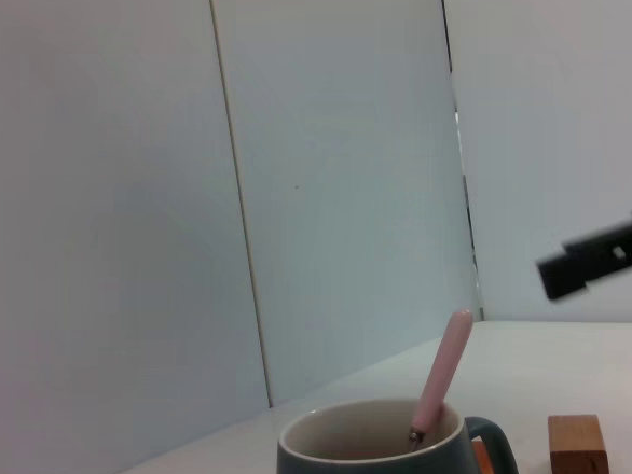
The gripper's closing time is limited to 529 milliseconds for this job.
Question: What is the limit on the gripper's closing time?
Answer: The gripper's closing time is limited to 529 milliseconds.

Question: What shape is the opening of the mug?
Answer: Round

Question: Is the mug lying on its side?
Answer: No, the mug is standing upright.

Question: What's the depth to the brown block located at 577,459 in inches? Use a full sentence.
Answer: The brown block located at 577,459 lies at roughly 14.2 in from the camera.

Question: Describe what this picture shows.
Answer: A dark mug with a pale inside holds a pink-handled utensil on a white surface, with a brown block to the right, pale panels behind and a blurry black gripper part at the right edge.

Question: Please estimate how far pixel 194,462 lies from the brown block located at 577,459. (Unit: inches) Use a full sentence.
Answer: Between pixel 194,462 and the brown block located at 577,459, the distance is 11.1 in.

